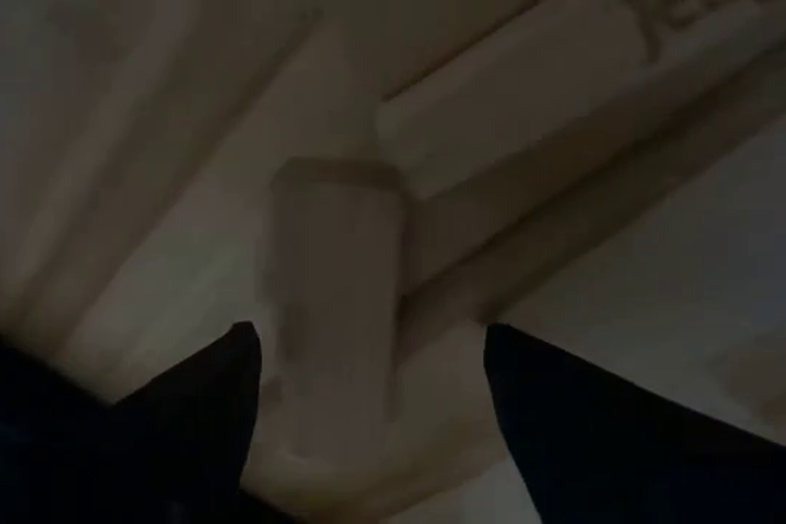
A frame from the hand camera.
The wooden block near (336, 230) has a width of 1.1 inches.
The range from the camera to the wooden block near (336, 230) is 4.0 inches.
